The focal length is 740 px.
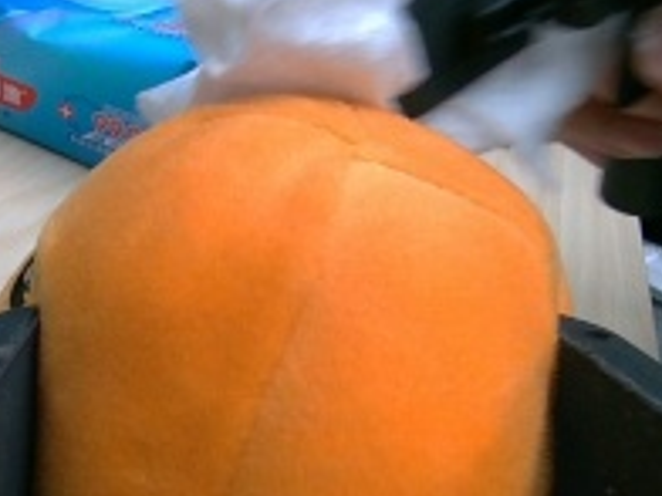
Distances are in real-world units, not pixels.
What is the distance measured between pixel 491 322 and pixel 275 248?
26 mm

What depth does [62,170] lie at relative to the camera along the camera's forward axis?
296mm

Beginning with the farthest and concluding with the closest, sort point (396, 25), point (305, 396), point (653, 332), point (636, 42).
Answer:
point (653, 332) → point (636, 42) → point (396, 25) → point (305, 396)

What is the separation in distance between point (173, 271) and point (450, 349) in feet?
0.101

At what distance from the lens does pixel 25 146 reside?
0.300 metres

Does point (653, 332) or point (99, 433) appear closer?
point (99, 433)

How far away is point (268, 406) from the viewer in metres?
0.074

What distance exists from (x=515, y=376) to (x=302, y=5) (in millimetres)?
57

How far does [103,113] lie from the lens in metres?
0.281

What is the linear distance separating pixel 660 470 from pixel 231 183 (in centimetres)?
5.1

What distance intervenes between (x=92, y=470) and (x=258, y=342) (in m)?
0.024

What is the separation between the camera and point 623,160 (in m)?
0.219

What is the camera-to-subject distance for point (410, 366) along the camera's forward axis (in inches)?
3.07

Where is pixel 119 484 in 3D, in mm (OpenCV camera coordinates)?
(-23, 25, 75)

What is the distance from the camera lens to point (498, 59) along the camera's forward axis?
0.450 ft

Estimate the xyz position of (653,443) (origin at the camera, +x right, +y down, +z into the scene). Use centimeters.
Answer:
(3.1, 1.9, 7.6)

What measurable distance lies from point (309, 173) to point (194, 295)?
0.060ft

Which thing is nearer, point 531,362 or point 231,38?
point 531,362

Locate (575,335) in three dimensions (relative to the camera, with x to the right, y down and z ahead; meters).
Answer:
(0.029, 0.011, 0.095)

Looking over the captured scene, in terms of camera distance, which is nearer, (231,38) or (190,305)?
(190,305)

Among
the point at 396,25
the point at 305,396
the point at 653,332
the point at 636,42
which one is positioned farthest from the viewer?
the point at 653,332

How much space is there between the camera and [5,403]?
7.3cm

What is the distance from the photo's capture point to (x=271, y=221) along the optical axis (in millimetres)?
79
